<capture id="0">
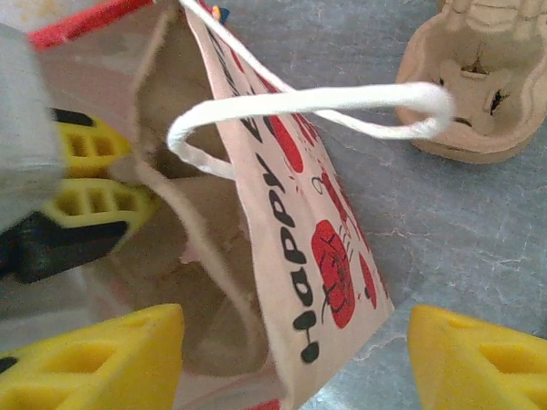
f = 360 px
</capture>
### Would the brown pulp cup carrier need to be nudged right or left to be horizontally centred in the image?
left

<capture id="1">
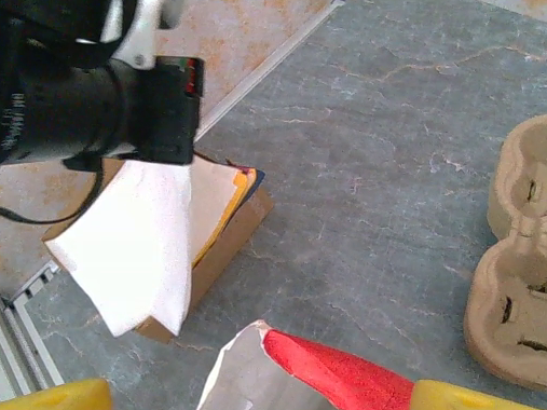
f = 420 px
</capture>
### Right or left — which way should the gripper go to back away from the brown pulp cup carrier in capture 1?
left

